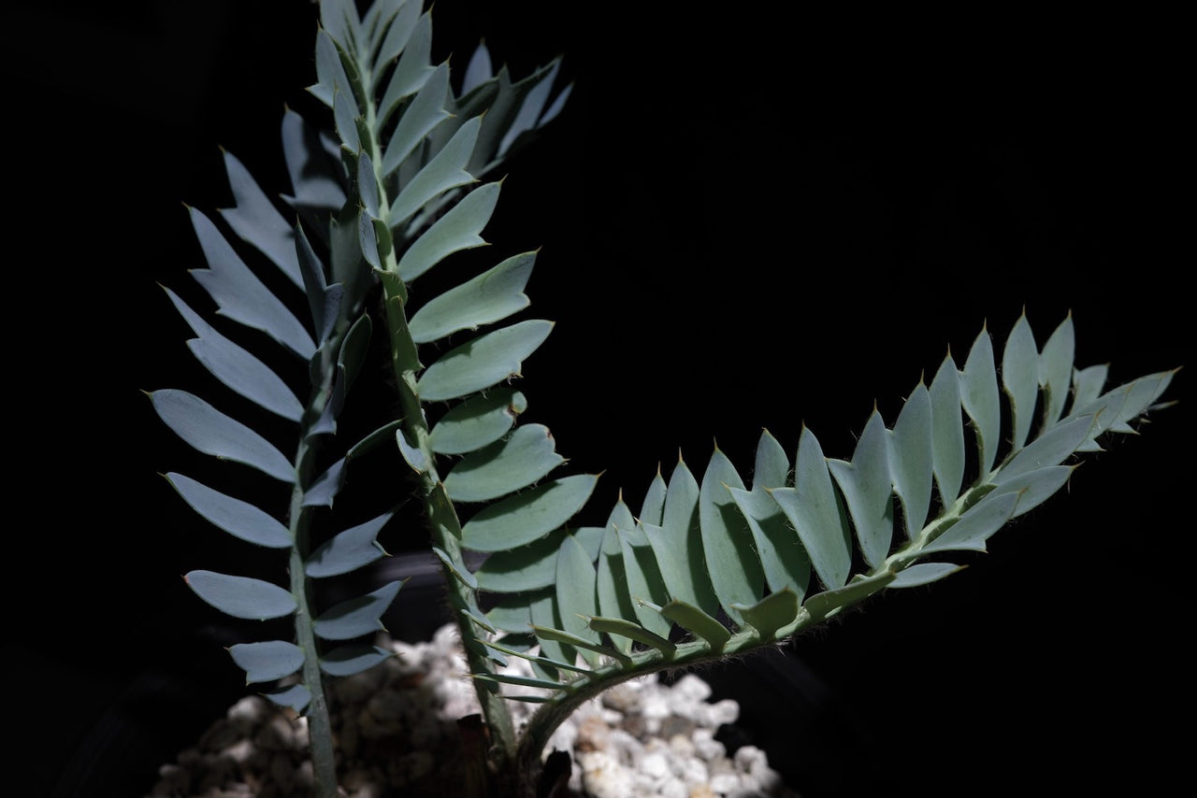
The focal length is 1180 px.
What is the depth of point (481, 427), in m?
0.298
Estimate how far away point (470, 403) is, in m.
0.302
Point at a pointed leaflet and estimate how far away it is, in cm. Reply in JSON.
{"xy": [728, 538], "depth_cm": 27.2}
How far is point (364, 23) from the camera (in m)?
0.324
